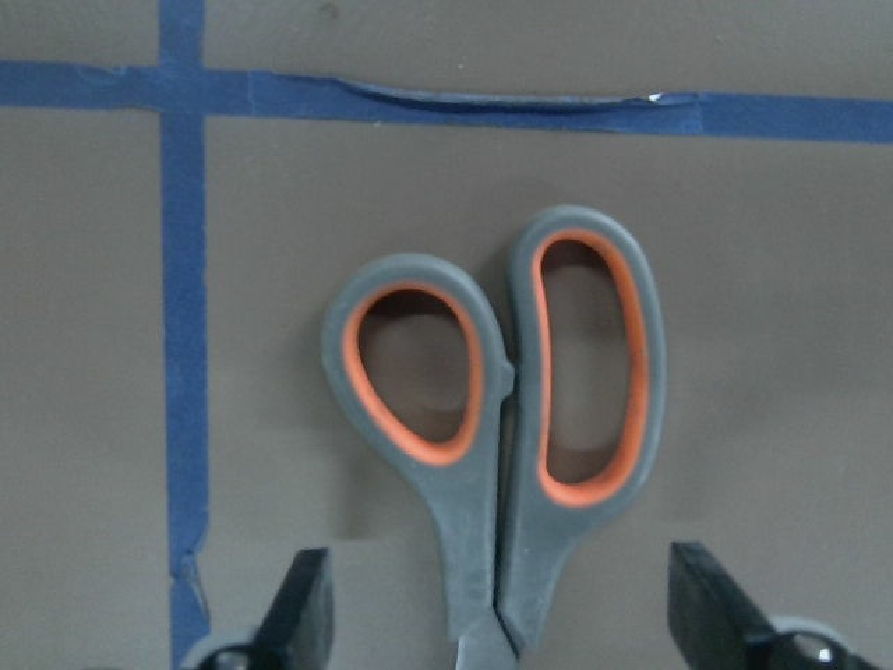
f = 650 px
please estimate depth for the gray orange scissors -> Around 6.0 inches
